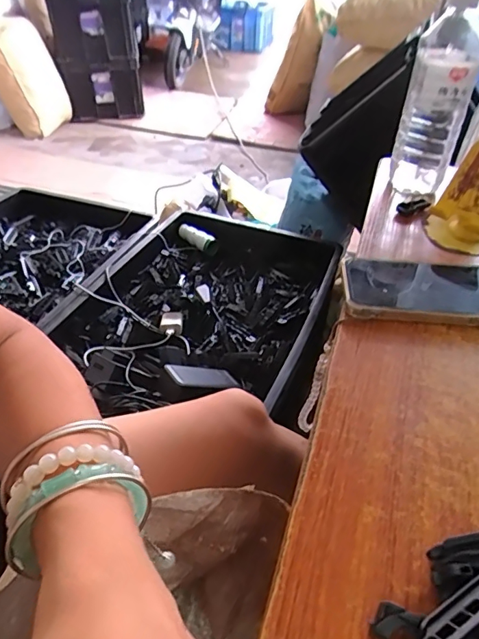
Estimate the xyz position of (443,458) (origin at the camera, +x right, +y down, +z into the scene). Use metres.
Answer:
(0.129, 0.088, 0.301)

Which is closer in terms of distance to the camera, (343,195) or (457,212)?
(457,212)

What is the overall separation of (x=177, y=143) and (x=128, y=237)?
4.788ft

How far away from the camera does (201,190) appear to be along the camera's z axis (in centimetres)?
134.7

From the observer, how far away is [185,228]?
1.141 metres

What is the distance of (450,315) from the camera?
398mm

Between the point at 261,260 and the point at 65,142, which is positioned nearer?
the point at 261,260

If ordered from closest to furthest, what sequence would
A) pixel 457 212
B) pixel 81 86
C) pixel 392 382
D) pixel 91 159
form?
pixel 392 382 → pixel 457 212 → pixel 91 159 → pixel 81 86

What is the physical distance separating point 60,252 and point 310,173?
60.1 cm

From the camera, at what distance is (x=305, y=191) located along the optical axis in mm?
1148

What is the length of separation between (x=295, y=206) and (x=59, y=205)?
591 millimetres

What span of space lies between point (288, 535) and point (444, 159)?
0.509 meters

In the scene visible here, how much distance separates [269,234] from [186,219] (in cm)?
21.3

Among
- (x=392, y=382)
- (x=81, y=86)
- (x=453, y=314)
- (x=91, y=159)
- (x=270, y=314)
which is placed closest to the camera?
(x=392, y=382)

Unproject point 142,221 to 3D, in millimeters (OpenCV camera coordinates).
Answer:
(-226, -230, 1124)

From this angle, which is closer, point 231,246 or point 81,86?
point 231,246

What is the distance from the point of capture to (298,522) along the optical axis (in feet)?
0.863

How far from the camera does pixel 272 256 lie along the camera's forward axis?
110.7 cm

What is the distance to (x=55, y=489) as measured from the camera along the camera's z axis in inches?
7.29

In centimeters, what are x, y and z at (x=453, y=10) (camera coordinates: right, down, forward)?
(22.5, -32.4, 50.5)

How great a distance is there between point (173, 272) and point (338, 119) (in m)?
0.465

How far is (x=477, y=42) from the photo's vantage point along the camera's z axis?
0.538m

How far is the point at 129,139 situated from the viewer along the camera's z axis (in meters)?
2.418
